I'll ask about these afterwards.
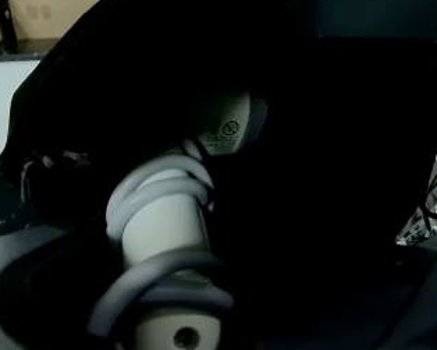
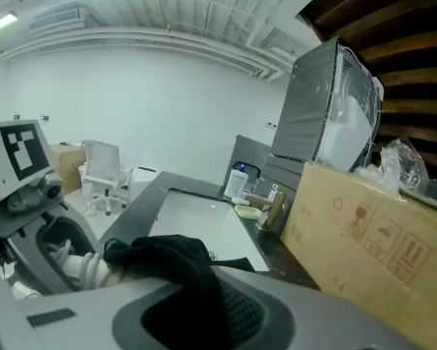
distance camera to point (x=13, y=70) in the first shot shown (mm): 222
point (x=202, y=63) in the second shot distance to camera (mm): 2276
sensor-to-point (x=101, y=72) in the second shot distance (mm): 1919
